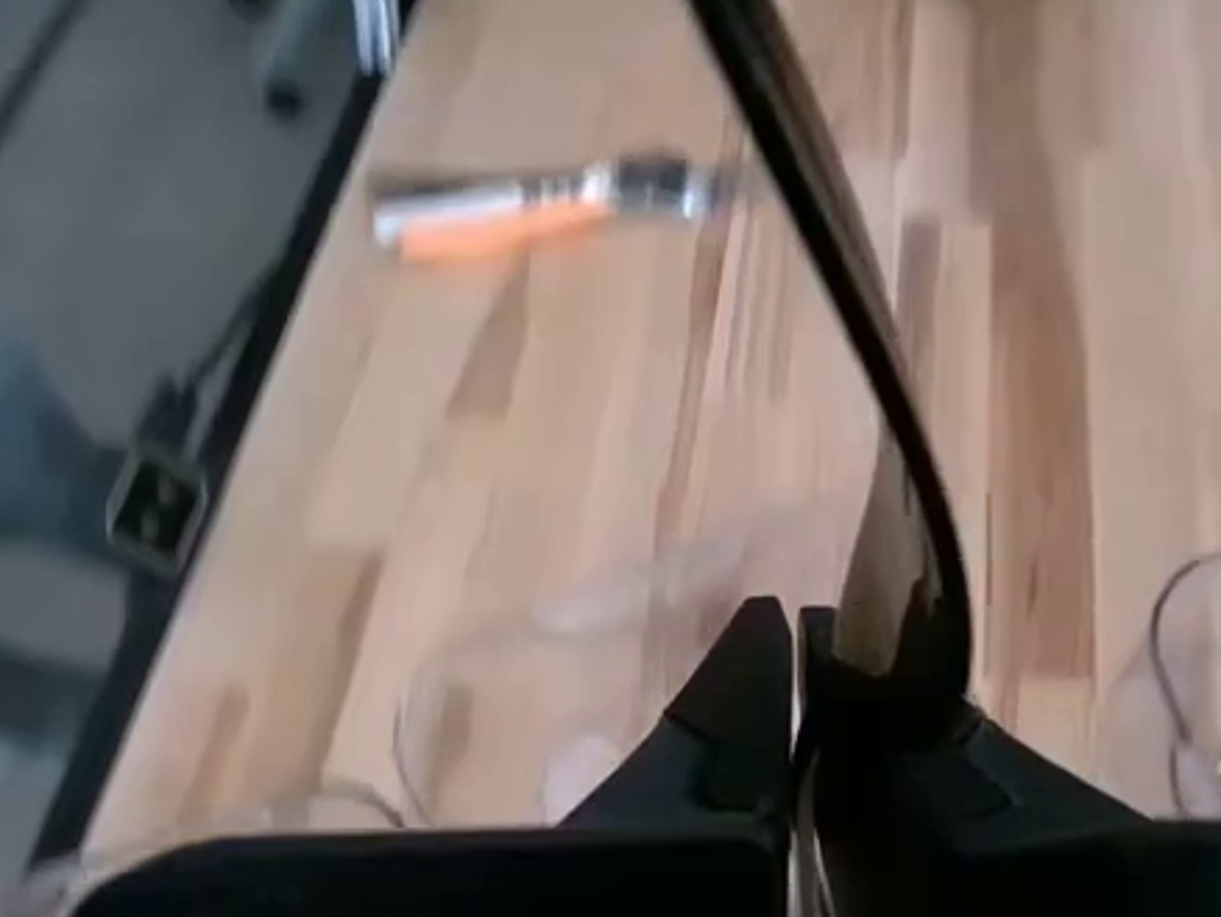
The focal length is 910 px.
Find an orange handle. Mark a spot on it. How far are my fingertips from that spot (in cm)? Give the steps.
Where the fingertips would meet: at (813, 634), depth ≈ 10.9 cm
Orange handle: at (450, 241), depth ≈ 48.1 cm
Ahead = object depth - fingertip depth = 48.1 - 10.9 = 37.2 cm
Right of the fingertips ≈ -15.8 cm
Down from the fingertips ≈ -14.7 cm
Distance = √(ahead² + right² + down²) = √(37.2² + (-15.8)² + (-14.7)²) = 43.0 cm
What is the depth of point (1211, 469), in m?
0.384
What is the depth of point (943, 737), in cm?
7.1
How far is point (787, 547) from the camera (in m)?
0.392
